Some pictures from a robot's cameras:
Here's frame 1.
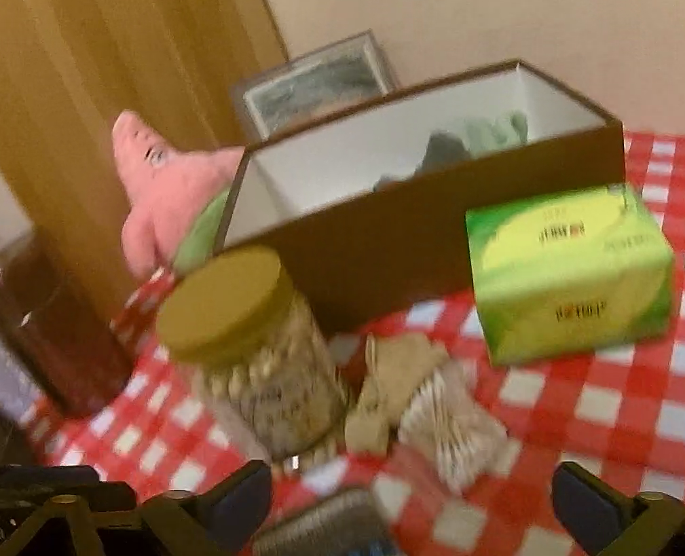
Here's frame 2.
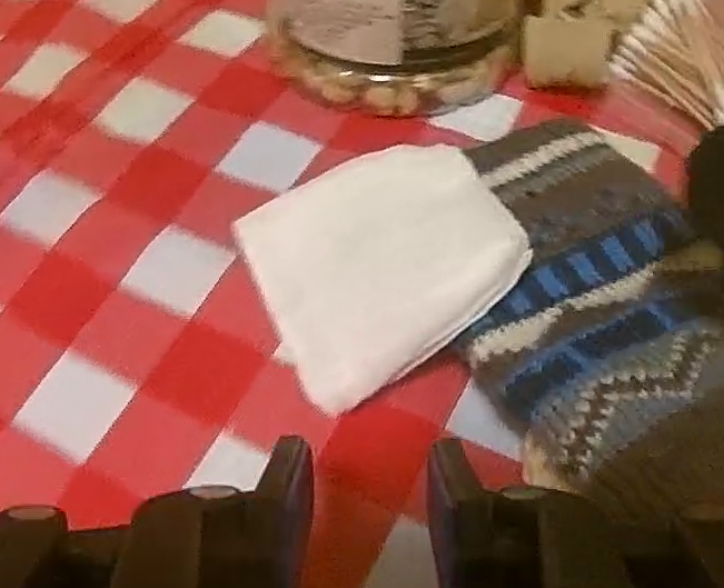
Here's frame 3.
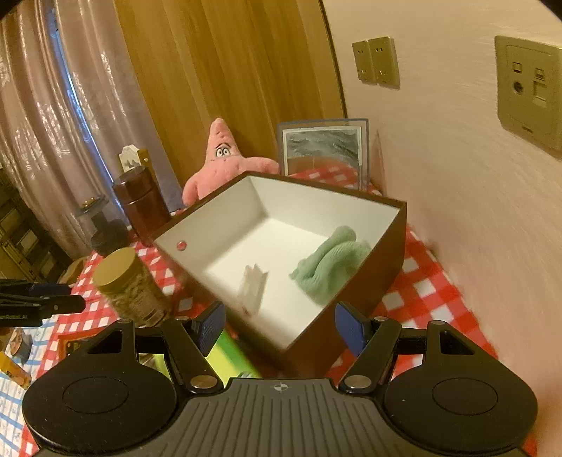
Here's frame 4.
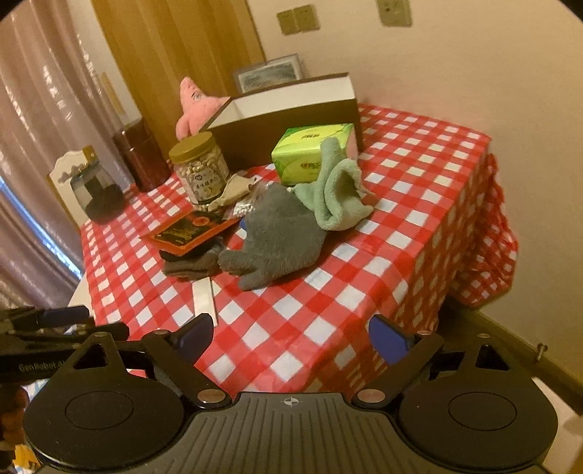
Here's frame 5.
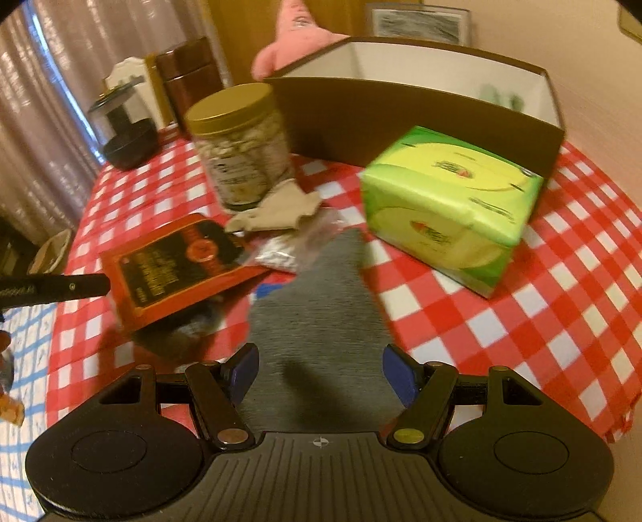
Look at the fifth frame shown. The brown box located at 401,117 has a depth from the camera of 0.264 metres.
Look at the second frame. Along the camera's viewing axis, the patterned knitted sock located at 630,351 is 0.195 metres out.
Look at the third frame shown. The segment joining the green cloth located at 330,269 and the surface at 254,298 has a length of 0.152 metres.
